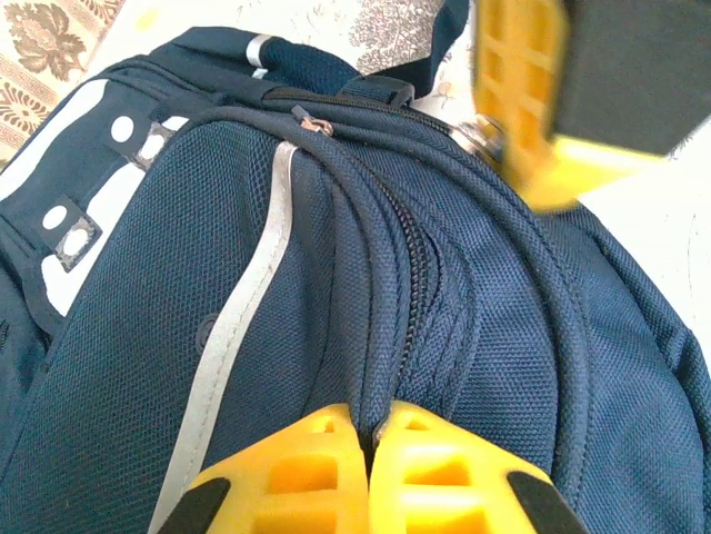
1. depth from camera for point (54, 239)
I need it in mm. A rough figure will do.
Estimated at 218 millimeters.
2. Would you say point (382, 43) sits under 100 millimeters away from the camera? Yes or no?
no
3. Is point (483, 119) more in the foreground than point (456, 223)? Yes or no?
no
4. Point (483, 119) from point (456, 223), distance, in mm? A rough figure will do.
They're about 42 millimeters apart.
5. What's the as-the-crow-flies distance from point (584, 172) to point (522, 136), in mm? A rough figure will do.
Straight line: 18 millimeters.
